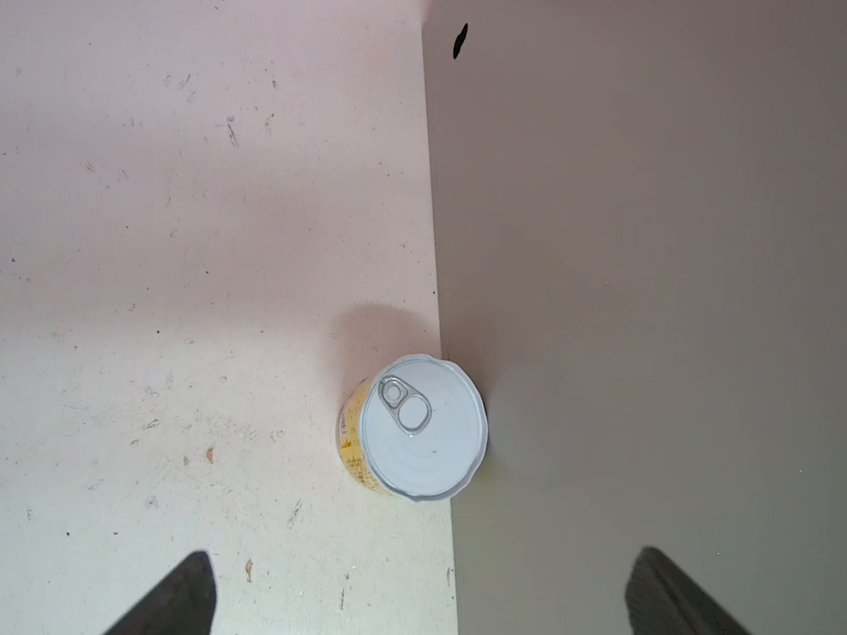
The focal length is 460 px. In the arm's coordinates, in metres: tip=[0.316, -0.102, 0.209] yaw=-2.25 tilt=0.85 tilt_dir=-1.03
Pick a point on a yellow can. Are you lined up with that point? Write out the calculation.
Yellow can: pixel (413, 428)
Where the gripper would land if it went straight down: (293, 518)
Gap right in the image ≈ 0.052 m
Gap up in the image ≈ 0.045 m
Image right, in the arm's axes = (cos(yaw), sin(yaw)) = (cos(-2.25), sin(-2.25)) = (-0.628, -0.778)
Image up, in the arm's axes = (-sin(yaw), cos(yaw)) = (0.778, -0.628)
Move = gap right × image right + gap up × image up = 0.052 × (-0.628, -0.778) + 0.045 × (0.778, -0.628) = (0.002, -0.069) m
New position = tip + move = (0.316, -0.102) + (0.002, -0.069) = (0.318, -0.171) m
Distance to move = √(0.002² + (-0.069)²) = 0.069 m
Lined up (within 0.02 m)? 0.069 ≥ 0.02, so no
